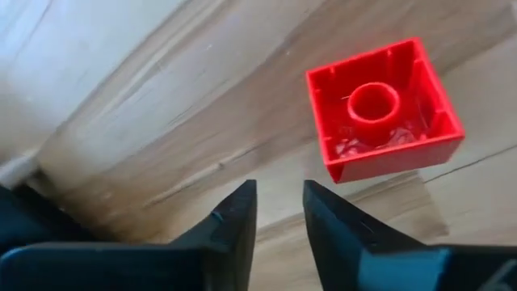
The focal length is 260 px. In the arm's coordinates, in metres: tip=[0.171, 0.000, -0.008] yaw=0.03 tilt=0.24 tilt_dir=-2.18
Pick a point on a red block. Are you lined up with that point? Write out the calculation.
Red block: pixel (390, 129)
Where the gripper would land: (286, 178)
Error right in the image ≈ 0.029 m
Error up in the image ≈ 0.039 m
Image right, in the arm's axes = (cos(yaw), sin(yaw)) = (cos(0.03), sin(0.03)) = (1.000, 0.030)
Image up, in the arm's axes = (-sin(yaw), cos(yaw)) = (-0.030, 1.000)
Move = error right × image right + error up × image up = 0.029 × (1.000, 0.030) + 0.039 × (-0.030, 1.000) = (0.028, 0.040) m
Goal = tip + move = (0.171, 0.000) + (0.028, 0.040) = (0.199, 0.040) m
Length of the move = √(0.028² + 0.040²) = 0.049 m
Lined up (within 0.02 m)? 0.049 ≥ 0.02, so no
